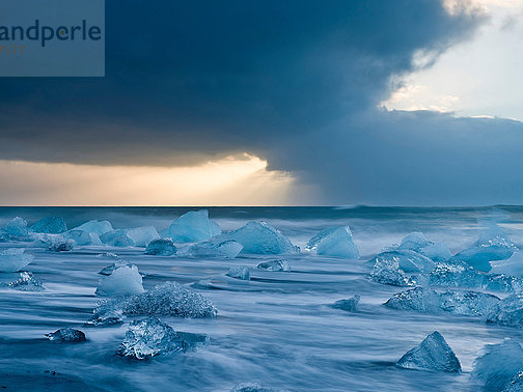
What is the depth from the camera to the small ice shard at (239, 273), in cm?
543.8
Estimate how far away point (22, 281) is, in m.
4.227
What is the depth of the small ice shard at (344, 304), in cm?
387.9
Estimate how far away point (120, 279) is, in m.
4.039
